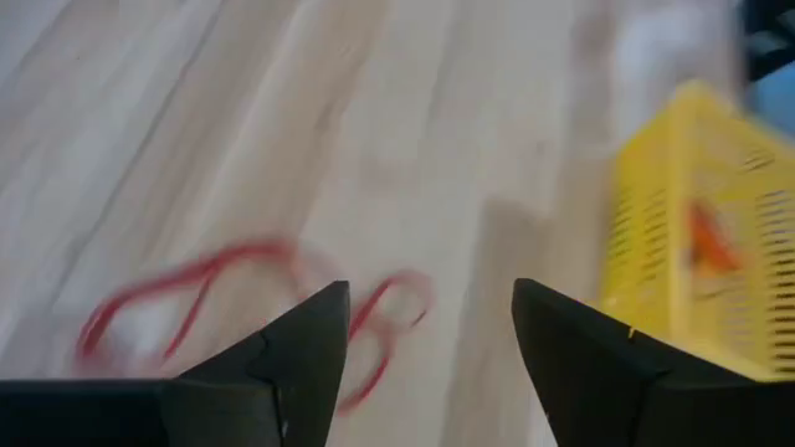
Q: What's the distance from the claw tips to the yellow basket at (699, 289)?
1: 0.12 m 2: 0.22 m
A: 2
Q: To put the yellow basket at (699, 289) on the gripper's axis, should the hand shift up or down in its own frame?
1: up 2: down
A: 2
